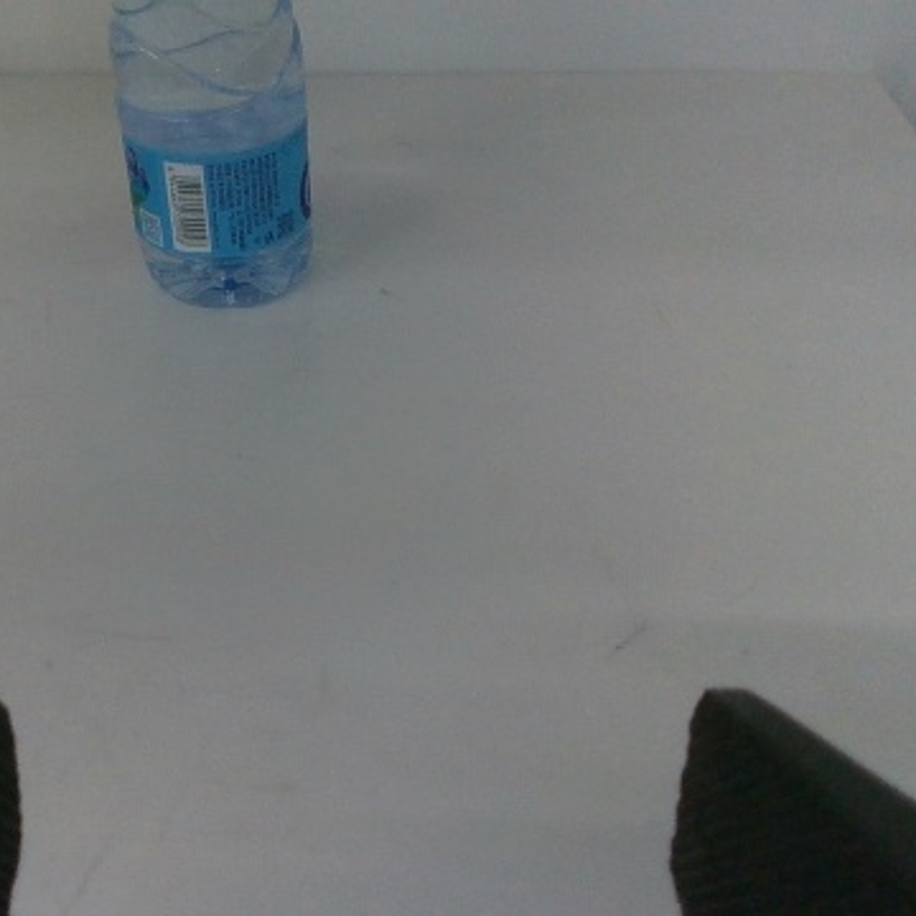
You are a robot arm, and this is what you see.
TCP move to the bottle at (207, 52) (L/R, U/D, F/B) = left 1 inch; up 3 inches; forward 11 inches
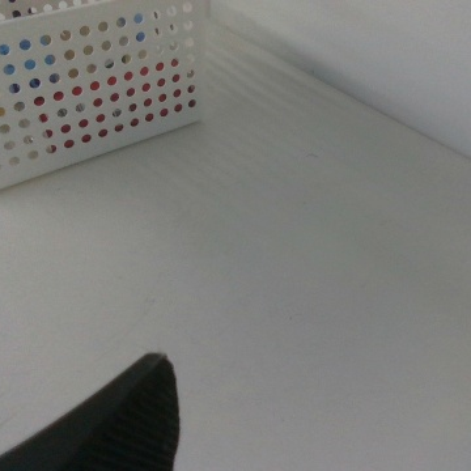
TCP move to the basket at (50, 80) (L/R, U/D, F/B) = left 9 inches; up 1 inch; forward 15 inches
